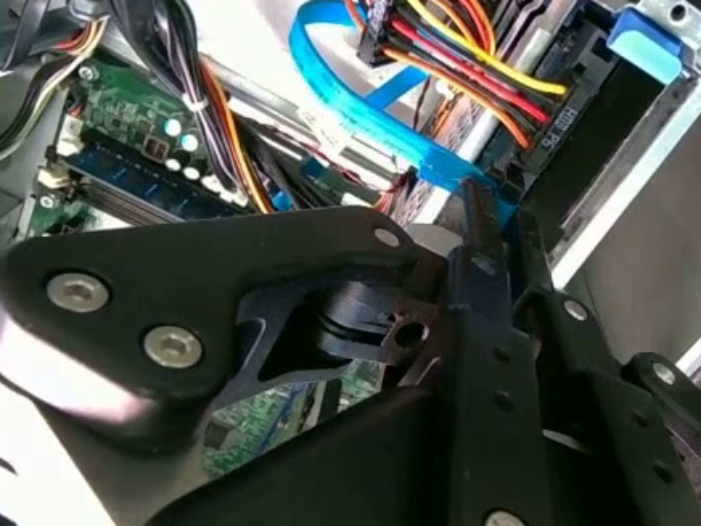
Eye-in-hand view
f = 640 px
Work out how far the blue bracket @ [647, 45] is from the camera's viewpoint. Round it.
That's 14 centimeters.
